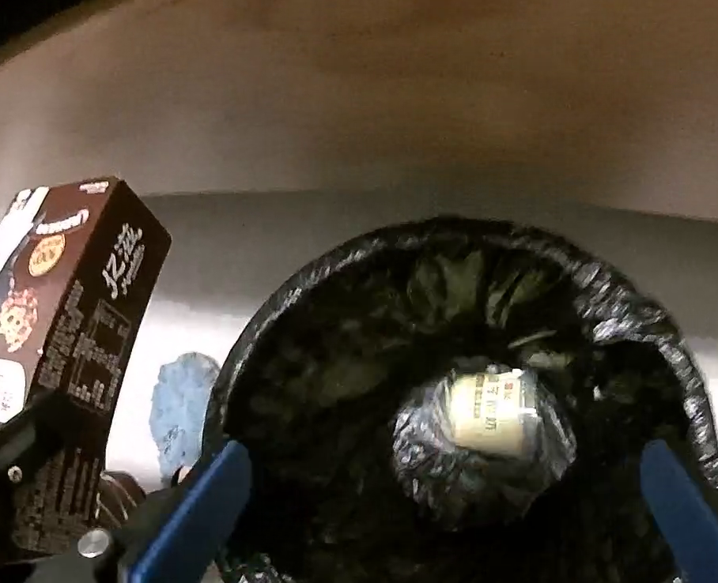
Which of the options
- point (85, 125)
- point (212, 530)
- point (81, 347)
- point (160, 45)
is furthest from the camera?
point (85, 125)

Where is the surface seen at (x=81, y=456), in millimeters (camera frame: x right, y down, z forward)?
(-76, 42, 109)

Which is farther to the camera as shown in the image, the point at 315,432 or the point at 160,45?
the point at 315,432

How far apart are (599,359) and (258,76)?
0.745 ft

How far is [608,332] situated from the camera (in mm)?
206

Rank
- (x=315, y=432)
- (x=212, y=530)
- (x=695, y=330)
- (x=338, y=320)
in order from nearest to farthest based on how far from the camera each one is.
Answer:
1. (x=212, y=530)
2. (x=338, y=320)
3. (x=315, y=432)
4. (x=695, y=330)

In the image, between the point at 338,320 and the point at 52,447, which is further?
the point at 338,320

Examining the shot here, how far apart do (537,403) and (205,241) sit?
0.45 meters

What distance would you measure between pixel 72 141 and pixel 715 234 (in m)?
0.55

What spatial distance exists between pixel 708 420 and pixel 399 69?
0.20 m

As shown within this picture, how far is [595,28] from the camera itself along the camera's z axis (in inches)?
4.07

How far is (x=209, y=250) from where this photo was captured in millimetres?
599

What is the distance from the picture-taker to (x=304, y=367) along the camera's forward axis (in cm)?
30.5

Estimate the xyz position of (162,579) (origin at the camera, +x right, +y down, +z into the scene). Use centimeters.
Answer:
(-3.7, 4.9, 6.9)

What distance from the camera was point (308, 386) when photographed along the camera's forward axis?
1.049 ft

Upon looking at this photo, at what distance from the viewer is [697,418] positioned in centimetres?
18.2

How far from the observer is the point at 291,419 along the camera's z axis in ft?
1.03

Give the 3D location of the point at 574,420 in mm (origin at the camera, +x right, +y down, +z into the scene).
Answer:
(161, 99, 335)

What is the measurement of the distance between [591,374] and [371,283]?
0.489 feet

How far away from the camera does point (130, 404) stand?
604 mm

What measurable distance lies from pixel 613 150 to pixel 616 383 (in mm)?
151

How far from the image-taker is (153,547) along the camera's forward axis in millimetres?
72

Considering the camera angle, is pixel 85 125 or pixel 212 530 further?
pixel 85 125
